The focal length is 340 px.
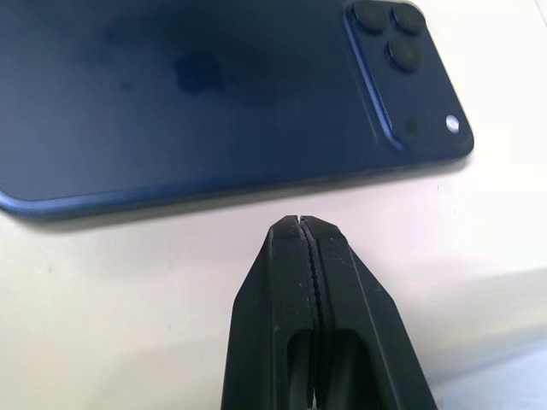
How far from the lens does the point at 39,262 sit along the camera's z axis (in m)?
0.09

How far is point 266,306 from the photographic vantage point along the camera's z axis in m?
0.06

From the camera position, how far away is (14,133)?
92 millimetres

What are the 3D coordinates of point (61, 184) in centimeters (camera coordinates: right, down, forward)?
(-5.7, -0.5, 9.1)

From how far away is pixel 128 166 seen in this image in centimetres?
9.6

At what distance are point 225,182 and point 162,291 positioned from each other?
0.121 ft

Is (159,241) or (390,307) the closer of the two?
(390,307)

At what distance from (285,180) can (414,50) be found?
0.298 ft

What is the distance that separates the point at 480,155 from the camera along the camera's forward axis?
151 mm

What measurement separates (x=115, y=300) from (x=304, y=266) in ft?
0.19

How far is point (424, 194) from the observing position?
13.6 cm

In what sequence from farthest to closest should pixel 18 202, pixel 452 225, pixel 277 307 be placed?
pixel 452 225 > pixel 18 202 > pixel 277 307

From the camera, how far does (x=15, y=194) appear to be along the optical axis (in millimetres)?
89

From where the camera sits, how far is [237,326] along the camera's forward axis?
62 mm

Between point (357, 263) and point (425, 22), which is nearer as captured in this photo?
point (357, 263)

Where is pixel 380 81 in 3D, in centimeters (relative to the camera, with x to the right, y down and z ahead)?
(4.6, -5.1, 13.7)

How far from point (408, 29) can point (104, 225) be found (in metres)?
0.14

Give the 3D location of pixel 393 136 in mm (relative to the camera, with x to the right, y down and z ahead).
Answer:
(49, -27, 132)

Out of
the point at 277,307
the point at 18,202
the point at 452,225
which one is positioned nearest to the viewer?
the point at 277,307

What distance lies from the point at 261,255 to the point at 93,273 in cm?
5.2

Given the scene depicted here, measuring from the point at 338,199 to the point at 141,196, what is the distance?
0.07m

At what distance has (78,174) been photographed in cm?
9.2

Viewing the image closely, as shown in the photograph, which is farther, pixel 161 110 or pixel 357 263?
pixel 161 110
